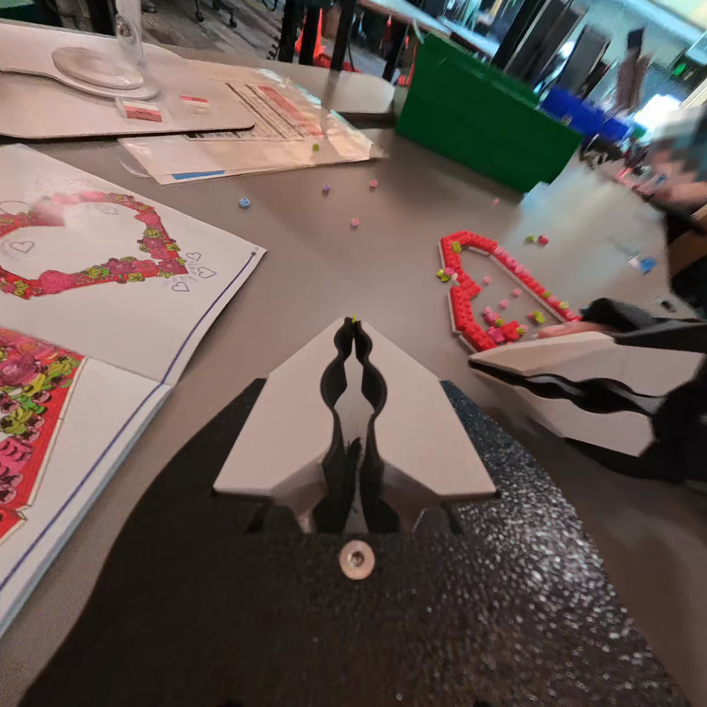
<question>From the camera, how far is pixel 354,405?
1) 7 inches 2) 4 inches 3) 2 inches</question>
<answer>1</answer>
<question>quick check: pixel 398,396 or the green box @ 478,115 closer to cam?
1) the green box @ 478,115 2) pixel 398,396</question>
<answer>2</answer>
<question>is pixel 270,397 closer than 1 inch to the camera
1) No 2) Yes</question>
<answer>1</answer>
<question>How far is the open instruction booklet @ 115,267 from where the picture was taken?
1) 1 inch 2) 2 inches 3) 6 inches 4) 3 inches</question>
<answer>3</answer>
